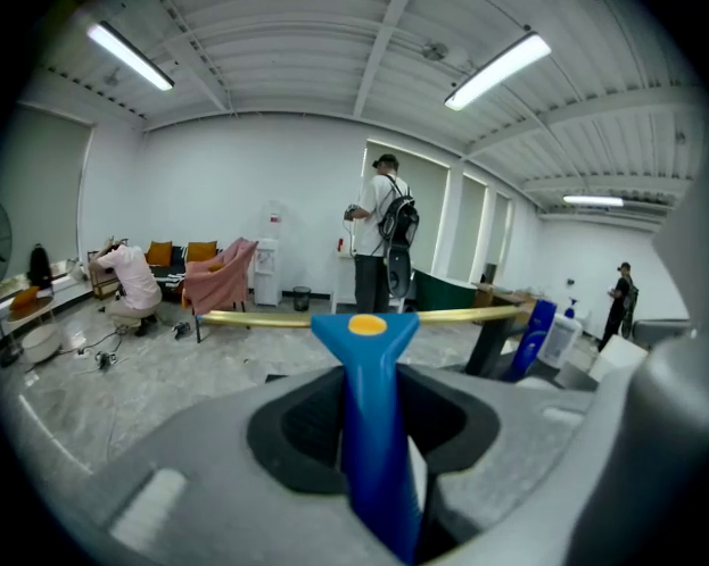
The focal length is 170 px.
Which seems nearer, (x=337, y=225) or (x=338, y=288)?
(x=338, y=288)

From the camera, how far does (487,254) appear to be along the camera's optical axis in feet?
10.167

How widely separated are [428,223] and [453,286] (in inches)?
47.71

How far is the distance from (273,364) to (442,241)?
3.006 m

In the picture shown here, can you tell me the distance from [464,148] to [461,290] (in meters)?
2.385

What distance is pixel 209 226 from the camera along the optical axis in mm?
2039

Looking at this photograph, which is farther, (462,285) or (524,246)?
(524,246)

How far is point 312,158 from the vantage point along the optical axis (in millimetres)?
2062

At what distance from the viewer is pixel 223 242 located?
7.022 feet

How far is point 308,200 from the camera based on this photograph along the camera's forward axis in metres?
2.216

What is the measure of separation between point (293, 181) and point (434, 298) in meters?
2.586

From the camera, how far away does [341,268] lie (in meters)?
2.060

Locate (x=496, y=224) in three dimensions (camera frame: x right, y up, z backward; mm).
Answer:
(3066, 1280, -2934)

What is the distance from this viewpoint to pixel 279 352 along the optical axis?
134.8cm

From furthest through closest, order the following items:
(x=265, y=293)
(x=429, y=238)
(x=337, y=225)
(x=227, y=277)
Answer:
(x=429, y=238)
(x=337, y=225)
(x=265, y=293)
(x=227, y=277)

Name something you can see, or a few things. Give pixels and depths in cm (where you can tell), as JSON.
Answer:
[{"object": "person", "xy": [382, 239], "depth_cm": 142.3}, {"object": "handle", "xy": [374, 438]}, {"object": "blade", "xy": [256, 318]}]

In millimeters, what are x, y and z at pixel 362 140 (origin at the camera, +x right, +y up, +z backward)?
(91, 2102, -2092)

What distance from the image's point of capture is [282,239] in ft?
7.516
